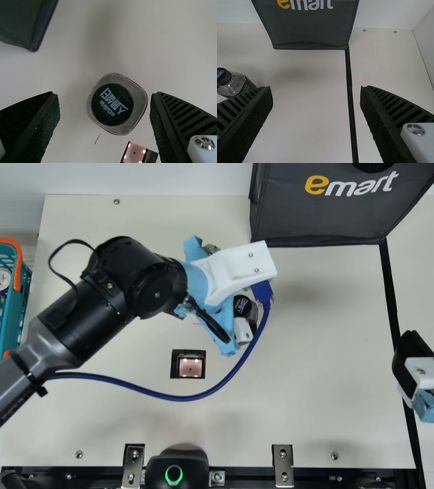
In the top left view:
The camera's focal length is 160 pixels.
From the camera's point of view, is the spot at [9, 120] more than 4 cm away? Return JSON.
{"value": true}
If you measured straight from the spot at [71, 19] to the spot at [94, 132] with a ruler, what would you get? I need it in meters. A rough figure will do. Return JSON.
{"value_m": 0.23}
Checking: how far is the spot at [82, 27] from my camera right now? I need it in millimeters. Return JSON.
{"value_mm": 320}
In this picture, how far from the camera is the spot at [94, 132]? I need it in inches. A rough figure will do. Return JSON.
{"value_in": 12}
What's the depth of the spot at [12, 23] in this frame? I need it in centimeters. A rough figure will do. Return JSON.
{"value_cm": 26}
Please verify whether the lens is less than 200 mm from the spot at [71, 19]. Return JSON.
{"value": false}
